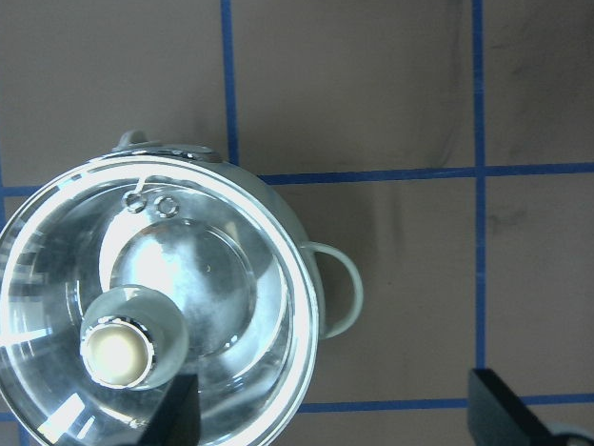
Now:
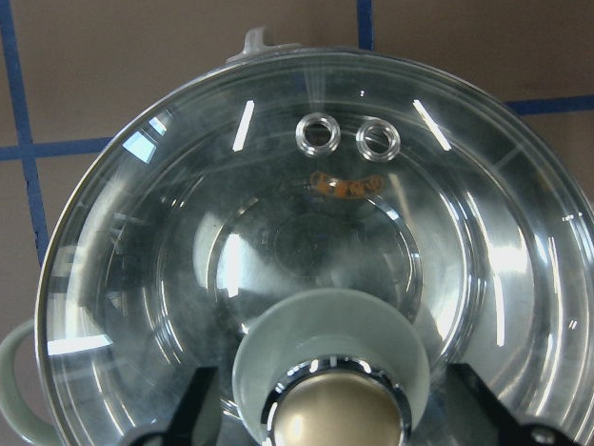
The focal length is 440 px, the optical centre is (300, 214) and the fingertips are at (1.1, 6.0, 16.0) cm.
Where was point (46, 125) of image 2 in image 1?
[12, 175]
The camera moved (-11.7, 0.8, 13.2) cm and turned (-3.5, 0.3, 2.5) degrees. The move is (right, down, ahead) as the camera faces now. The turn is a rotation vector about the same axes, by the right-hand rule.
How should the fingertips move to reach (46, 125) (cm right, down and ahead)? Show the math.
Same point in image 1: (12, 175)
Lens distortion: small
Without the rotation = (12, 175) rotated by (3.5, -0.3, -2.5) degrees = (5, 160)
Shift in x = 5 - 46 = -41 px
Pixels from centre = 5 - 300 = -295 px
Depth = (focal length * move right - pixels from centre * move ahead) / shift = (440 * (-11.7) - (-295) * 13.2) / (-41) = (-5148 - (-3894)) / (-41) = -1254 / (-41) = 30.6 cm
Right of the camera = (x - centre x) * depth / focal length = (46 - 300) * 30.6 / 440 = -17.7 cm
Down from the camera = (y - centre y) * depth / focal length = (125 - 214) * 30.6 / 440 = -6.2 cm
From the fingertips = (right, down, depth) - fingertips = (-17.7, -6.2, 30.6) - (1.1, 6.0, 16.0) = (-18.8, -12.2, 14.6) cm
Between the fingers? no
